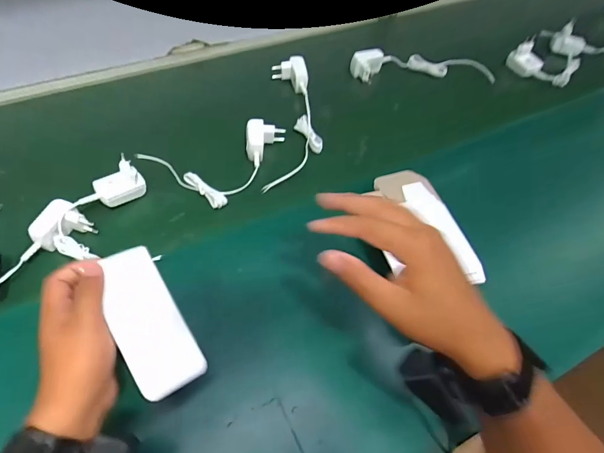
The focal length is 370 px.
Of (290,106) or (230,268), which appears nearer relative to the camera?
(230,268)

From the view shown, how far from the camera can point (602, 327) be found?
689 mm

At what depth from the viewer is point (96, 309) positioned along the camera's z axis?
32.2 cm

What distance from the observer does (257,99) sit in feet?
2.422

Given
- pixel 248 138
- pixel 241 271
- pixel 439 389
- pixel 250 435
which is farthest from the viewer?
pixel 248 138

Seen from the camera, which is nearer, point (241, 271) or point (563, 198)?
point (241, 271)

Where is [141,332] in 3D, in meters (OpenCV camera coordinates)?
(-0.151, 0.099, 0.340)

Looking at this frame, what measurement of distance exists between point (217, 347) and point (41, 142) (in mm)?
482

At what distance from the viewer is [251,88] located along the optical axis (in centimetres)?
73.8

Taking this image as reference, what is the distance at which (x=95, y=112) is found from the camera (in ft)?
2.171

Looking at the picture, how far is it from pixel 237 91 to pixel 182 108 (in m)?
0.115

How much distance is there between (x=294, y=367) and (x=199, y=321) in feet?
0.395

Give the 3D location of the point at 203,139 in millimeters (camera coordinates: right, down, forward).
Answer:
(-203, -180, 749)

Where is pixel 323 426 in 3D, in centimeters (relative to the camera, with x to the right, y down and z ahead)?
(2.2, 20.8, 38.1)

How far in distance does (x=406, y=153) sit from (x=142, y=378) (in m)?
0.474

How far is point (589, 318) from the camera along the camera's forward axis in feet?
2.371

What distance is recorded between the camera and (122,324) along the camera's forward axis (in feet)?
1.097

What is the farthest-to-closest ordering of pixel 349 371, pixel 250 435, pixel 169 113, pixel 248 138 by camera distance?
pixel 169 113, pixel 248 138, pixel 349 371, pixel 250 435

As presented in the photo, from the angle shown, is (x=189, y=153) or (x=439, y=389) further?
(x=189, y=153)

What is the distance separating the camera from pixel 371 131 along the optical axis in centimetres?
63.8

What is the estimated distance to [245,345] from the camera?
1.349 ft

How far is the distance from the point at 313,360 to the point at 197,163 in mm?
493

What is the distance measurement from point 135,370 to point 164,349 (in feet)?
0.101
